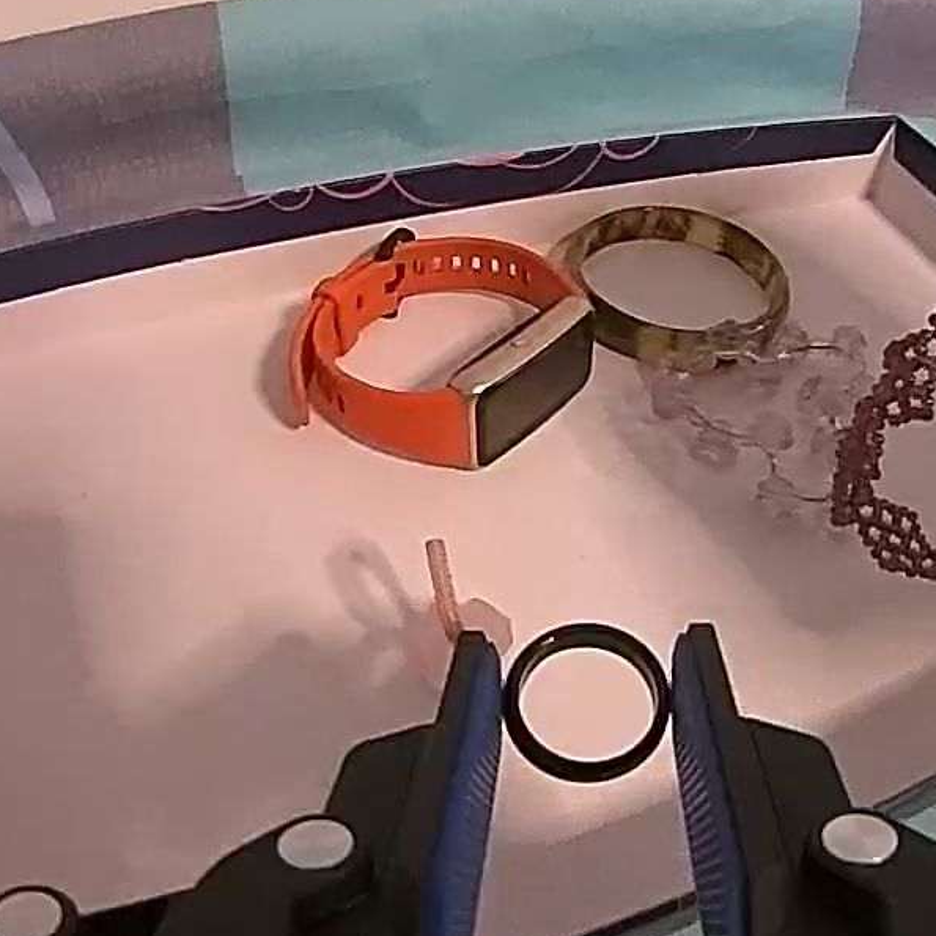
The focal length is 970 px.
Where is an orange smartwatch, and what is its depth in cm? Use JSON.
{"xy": [523, 381], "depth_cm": 20.7}
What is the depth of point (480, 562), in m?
0.19
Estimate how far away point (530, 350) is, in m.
0.20
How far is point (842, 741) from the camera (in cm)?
17.3
